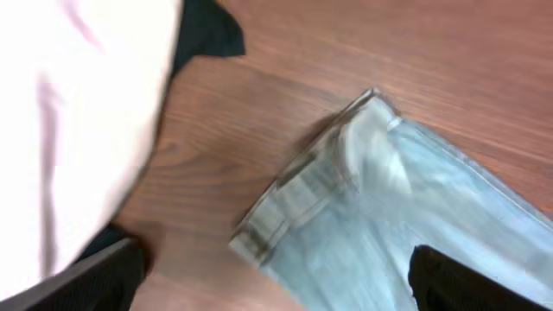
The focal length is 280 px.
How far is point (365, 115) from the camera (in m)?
0.26
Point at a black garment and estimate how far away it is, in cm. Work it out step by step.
Location: (210, 34)
Edges: (178, 38), (243, 38)
Size in the image = 243 − 178 = 65 px
Real size ≈ 5.7 cm
Depth = focal length × real size / size in the image = 280 × 5.7 / 65 = 24.6 cm
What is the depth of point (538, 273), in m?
0.26
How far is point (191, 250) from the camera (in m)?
0.27
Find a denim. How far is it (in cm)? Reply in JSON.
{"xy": [383, 193], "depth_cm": 26.3}
